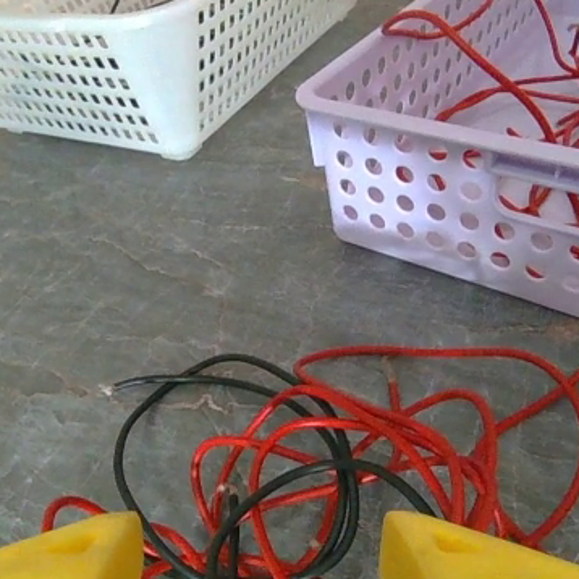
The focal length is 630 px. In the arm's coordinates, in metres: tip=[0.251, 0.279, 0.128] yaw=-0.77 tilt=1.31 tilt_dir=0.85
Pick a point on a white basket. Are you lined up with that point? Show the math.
White basket: pixel (21, 28)
Going straight down, the gripper lands: below the image
Error right in the image ≈ -0.131 m
Error up in the image ≈ 0.306 m
Image right, in the arm's axes = (cos(yaw), sin(yaw)) = (cos(-0.77), sin(-0.77)) = (0.718, -0.696)
Image up, in the arm's axes = (-sin(yaw), cos(yaw)) = (0.696, 0.718)
Move = error right * image right + error up * image up = -0.131 * (0.718, -0.696) + 0.306 * (0.696, 0.718) = (0.119, 0.311) m
Goal = tip + move = (0.251, 0.279) + (0.119, 0.311) = (0.370, 0.590) m
Length of the move = sqrt(0.119^2 + 0.311^2) = 0.333 m
Lined up (within 0.02 m)? 0.333 >= 0.02, so no
